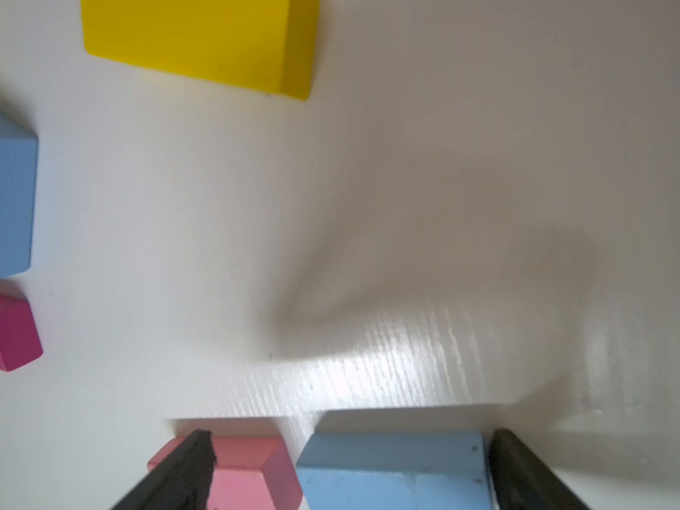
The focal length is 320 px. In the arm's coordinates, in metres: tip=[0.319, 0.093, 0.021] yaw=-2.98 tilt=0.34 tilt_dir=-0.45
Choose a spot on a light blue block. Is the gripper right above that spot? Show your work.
Light blue block: at (394, 488)
Where the gripper would land: (355, 434)
Gap right in the picture ≈ 0.014 m
Gap up in the picture ≈ -0.007 m
Picture right, in the arm's axes = (cos(yaw), sin(yaw)) = (cos(-2.98), sin(-2.98)) = (-0.987, -0.161)
Picture up, in the arm's axes = (-sin(yaw), cos(yaw)) = (0.161, -0.987)
Move = gap right · picture right + gap up · picture up = 0.014 · (-0.987, -0.161) + (-0.007) · (0.161, -0.987) = (-0.015, 0.005) m
New position = tip + move = (0.319, 0.093) + (-0.015, 0.005) = (0.304, 0.098) m
Length of the move = √((-0.015)² + 0.005²) = 0.016 m
Lined up (within 0.02 m)? 0.016 < 0.02, so yes
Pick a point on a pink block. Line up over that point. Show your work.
Pink block: at (254, 485)
Where the gripper would land: (355, 434)
Gap right in the picture ≈ -0.034 m
Gap up in the picture ≈ -0.023 m
Picture right, in the arm's axes = (cos(yaw), sin(yaw)) = (cos(-2.98), sin(-2.98)) = (-0.987, -0.161)
Picture up, in the arm's axes = (-sin(yaw), cos(yaw)) = (0.161, -0.987)
Move = gap right · picture right + gap up · picture up = -0.034 · (-0.987, -0.161) + (-0.023) · (0.161, -0.987) = (0.030, 0.028) m
New position = tip + move = (0.319, 0.093) + (0.030, 0.028) = (0.349, 0.121) m
Length of the move = √(0.030² + 0.028²) = 0.041 m
Lined up already (within 0.02 m)? 0.041 ≥ 0.02, so no
